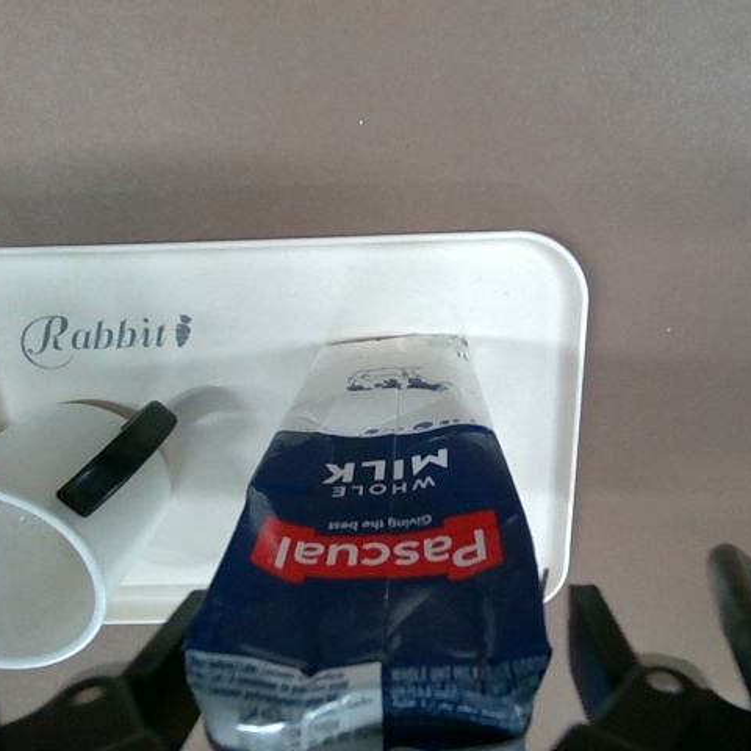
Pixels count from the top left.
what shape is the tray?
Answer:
Rectangular with rounded corners
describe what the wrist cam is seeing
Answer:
A gripper's black jaws are around an upside-down-looking carton over a white tray, with a white black-handled mug to the left, all on a brownish surface.
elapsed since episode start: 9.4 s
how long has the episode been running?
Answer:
9.4 s
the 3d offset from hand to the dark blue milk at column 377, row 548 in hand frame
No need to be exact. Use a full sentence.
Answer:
The three-part move needed to put the fingertips on the dark blue milk at column 377, row 548 is 0 in to the left, 1 in up and 1 in back.
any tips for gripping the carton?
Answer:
Grip gently, keep it level, don't crush it
